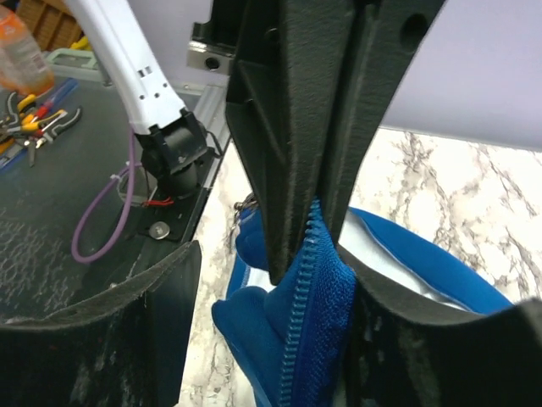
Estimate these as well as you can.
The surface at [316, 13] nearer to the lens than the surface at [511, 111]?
yes
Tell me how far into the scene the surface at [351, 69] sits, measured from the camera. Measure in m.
That's 0.090 m.
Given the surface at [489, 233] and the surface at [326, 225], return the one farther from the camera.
The farther one is the surface at [489, 233].
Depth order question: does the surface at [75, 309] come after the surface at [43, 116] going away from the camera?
no
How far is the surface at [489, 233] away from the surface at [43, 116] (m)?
My estimate is 0.827 m.
